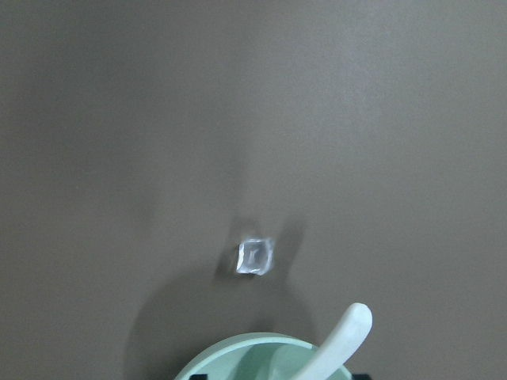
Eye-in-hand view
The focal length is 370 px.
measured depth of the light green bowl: 9.9 inches.
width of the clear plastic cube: 1.0 inches.
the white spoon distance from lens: 7.4 inches.
